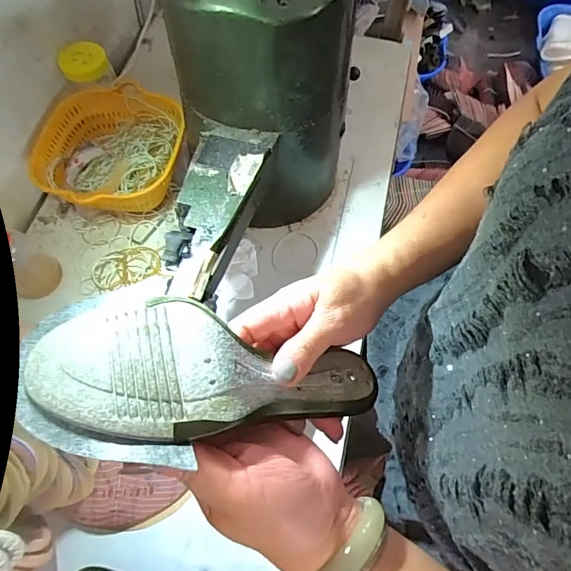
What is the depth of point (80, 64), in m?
0.637
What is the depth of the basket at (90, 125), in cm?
64.1
